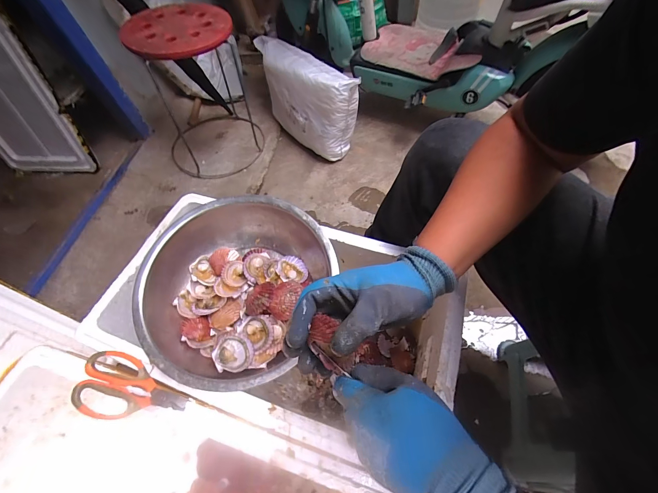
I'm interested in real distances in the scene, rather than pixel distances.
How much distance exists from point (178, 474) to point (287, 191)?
865mm

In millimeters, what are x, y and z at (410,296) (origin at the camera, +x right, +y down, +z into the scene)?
(82, 50, 308)

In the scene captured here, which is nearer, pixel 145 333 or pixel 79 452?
pixel 145 333

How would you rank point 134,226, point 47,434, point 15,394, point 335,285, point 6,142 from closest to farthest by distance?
point 335,285, point 15,394, point 47,434, point 134,226, point 6,142

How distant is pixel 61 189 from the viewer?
1187 mm

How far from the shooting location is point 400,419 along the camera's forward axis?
0.821 feet

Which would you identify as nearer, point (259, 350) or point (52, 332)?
point (259, 350)

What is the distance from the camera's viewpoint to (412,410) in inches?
9.99

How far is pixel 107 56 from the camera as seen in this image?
104.8 cm

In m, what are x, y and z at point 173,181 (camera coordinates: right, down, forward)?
(-0.600, -0.251, 1.182)

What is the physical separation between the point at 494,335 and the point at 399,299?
62.2 centimetres

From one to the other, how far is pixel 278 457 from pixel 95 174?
1269 mm

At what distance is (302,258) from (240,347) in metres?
0.232

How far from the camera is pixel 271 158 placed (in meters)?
1.247

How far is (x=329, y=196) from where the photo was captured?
43.87 inches

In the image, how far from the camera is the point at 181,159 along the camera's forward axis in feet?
4.000

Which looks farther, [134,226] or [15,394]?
[134,226]

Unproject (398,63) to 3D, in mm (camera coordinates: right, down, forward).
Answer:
(249, -653, 1085)

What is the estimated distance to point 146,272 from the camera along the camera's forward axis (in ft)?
1.957

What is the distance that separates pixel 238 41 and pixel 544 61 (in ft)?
4.885

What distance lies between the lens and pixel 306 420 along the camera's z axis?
1.576 ft

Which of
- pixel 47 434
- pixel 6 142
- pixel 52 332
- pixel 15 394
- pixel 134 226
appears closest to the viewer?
pixel 15 394

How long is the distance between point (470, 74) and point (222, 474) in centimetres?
124.8
